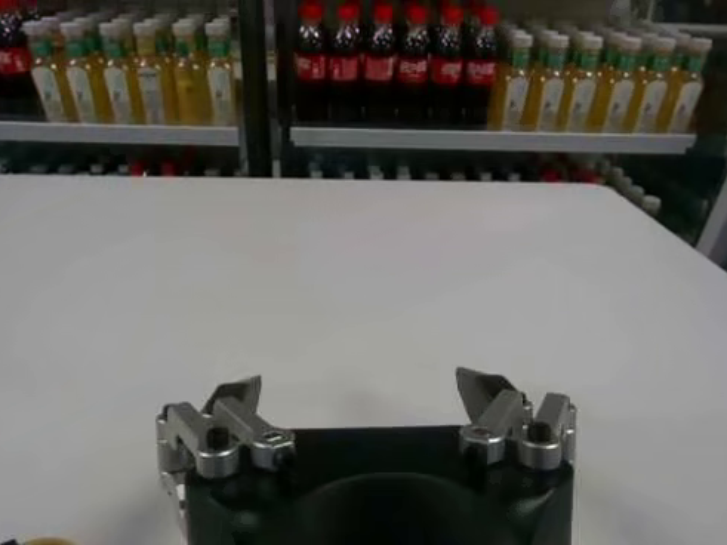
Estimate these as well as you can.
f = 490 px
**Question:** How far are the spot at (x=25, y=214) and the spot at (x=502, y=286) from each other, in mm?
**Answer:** 471 mm.

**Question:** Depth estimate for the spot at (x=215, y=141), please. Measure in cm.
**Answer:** 104.1 cm.

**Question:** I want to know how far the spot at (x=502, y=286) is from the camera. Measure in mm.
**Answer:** 415 mm.

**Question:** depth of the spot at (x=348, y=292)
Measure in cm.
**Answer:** 39.5 cm.

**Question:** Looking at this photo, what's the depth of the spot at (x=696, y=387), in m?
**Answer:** 0.322 m.

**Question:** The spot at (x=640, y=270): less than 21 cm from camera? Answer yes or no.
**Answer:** No.

